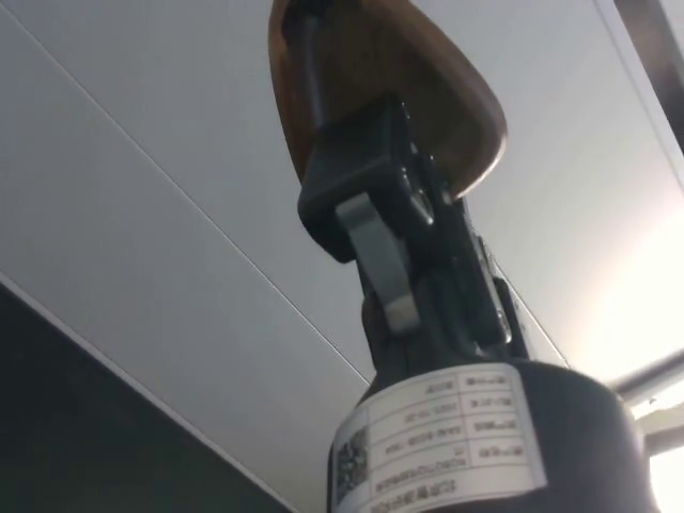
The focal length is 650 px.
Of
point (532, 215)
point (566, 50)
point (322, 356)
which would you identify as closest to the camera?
point (566, 50)

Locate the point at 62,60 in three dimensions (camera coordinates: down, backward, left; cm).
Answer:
(-35.0, -110.5, 47.4)

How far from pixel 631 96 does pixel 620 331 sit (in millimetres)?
572

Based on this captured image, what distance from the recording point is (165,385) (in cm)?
155.6

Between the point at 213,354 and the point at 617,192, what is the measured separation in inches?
36.78

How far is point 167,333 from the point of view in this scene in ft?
4.806

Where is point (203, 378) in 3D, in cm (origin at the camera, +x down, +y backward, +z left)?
(26.4, -155.1, 33.4)

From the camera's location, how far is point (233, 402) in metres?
1.604

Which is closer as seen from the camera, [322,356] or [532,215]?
[532,215]

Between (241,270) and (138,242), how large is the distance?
0.700 ft

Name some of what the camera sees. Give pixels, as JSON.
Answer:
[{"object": "cup", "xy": [428, 84]}]

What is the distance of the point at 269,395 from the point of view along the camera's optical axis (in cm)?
159.5

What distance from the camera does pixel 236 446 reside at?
66.70 inches

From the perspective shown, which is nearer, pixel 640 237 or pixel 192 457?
pixel 640 237

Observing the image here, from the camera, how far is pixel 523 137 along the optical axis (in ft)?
3.983

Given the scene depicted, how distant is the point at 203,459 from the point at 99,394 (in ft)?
1.138

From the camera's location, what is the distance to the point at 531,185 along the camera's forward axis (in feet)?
4.182

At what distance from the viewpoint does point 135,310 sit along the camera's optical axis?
1418mm
